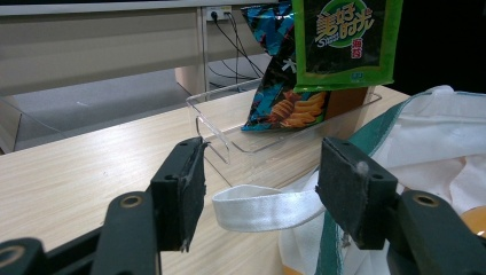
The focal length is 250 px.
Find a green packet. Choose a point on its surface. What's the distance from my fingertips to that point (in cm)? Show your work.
Where the fingertips would meet: at (263, 154), depth ≈ 11.4 cm
Green packet: at (346, 29), depth ≈ 27.8 cm
Forward = object depth - fingertip depth = 27.8 - 11.4 = 16.4 cm
Right of the fingertips ≈ 10.7 cm
Down from the fingertips ≈ -12.9 cm
Straight-line distance = sqrt(forward^2 + right^2 + down^2) = sqrt(16.4^2 + 10.7^2 + (-12.9)^2) = 23.4 cm
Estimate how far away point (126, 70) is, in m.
1.384
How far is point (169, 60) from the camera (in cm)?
150.9
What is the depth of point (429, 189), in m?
0.294
